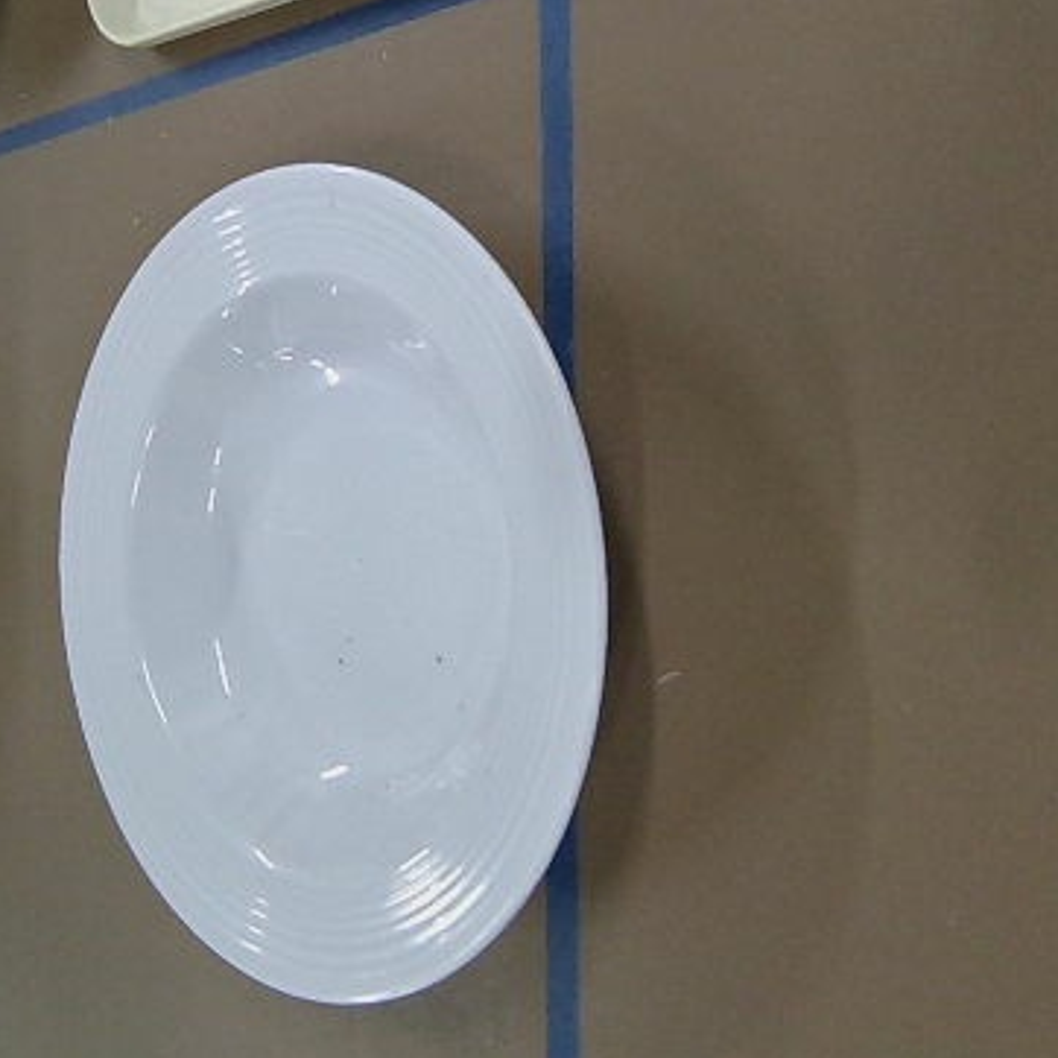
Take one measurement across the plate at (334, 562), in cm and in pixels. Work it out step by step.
True size ≈ 21.7 cm
Edge pixels: (333, 168), (333, 1001)
Apparent size = 1001 − 168 = 833 px
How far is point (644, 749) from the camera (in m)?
0.324
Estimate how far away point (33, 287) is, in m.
0.540
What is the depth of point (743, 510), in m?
0.306
